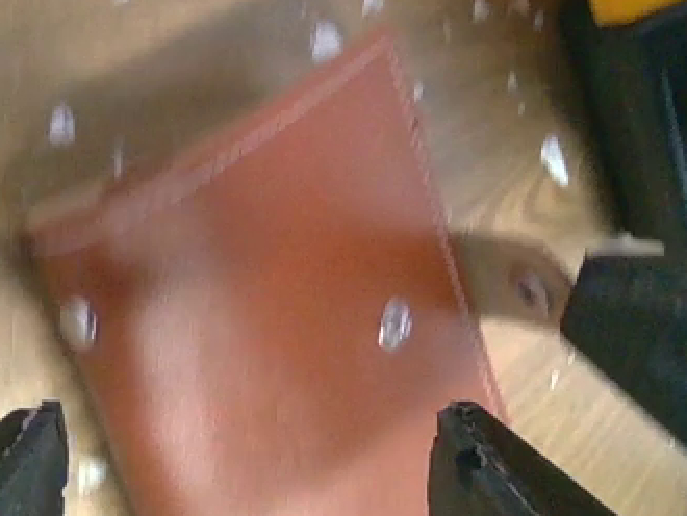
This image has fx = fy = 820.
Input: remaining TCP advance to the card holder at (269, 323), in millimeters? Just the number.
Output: 40
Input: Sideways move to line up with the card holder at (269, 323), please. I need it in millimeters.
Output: right: 4
